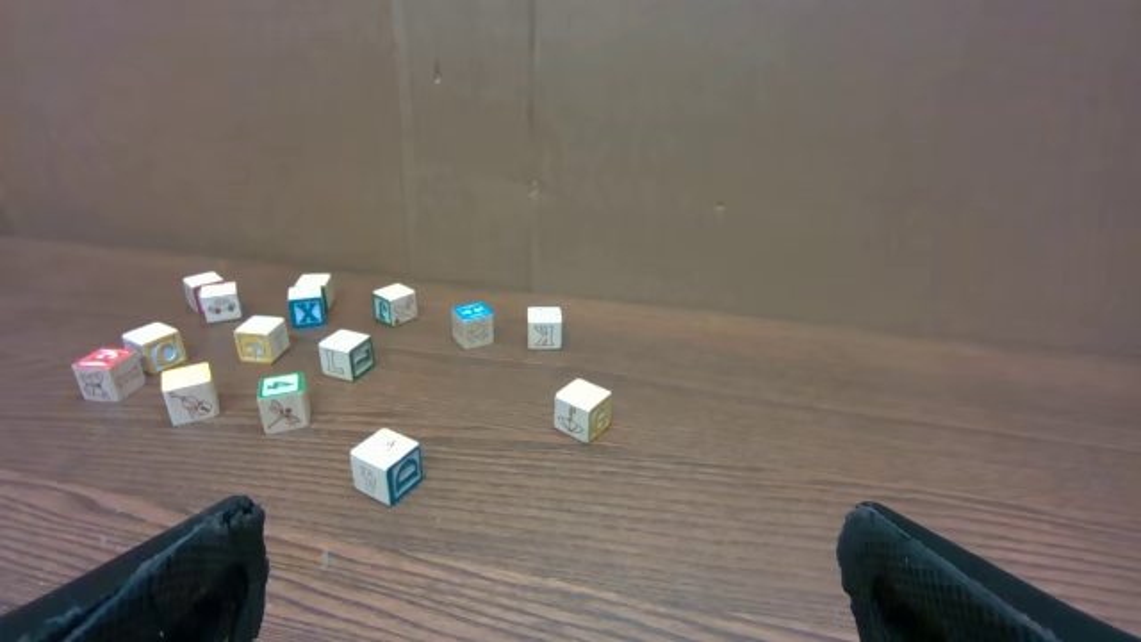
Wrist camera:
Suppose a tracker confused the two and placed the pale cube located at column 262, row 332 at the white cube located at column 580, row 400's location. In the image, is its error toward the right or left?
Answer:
right
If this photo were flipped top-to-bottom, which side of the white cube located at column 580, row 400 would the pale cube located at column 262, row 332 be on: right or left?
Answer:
left
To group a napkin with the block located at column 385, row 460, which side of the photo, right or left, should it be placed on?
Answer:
left
